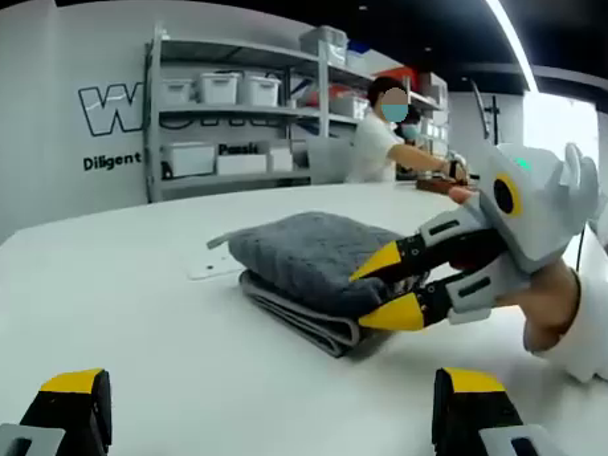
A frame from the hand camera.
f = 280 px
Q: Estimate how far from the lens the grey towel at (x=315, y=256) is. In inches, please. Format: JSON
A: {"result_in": 9.3}
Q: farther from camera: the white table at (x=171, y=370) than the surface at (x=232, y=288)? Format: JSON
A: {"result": false}
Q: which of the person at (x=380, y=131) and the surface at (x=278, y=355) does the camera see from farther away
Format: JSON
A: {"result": "person at (x=380, y=131)"}
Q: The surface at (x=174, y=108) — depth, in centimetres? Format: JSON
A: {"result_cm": 168.7}
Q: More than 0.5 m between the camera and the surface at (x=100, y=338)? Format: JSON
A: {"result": false}
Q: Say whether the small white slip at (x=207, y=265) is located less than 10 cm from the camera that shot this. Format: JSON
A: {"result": false}
